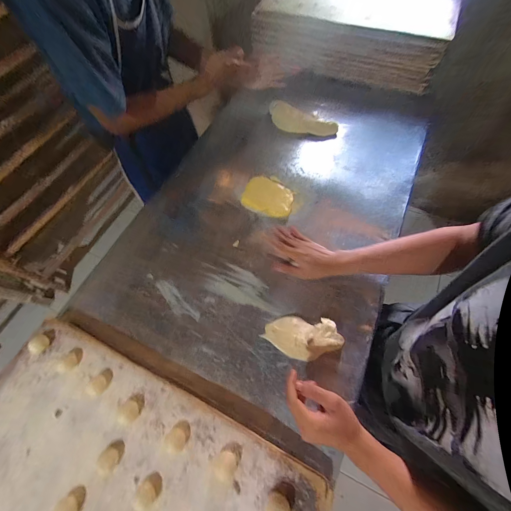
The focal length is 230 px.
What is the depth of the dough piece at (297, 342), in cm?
46.9
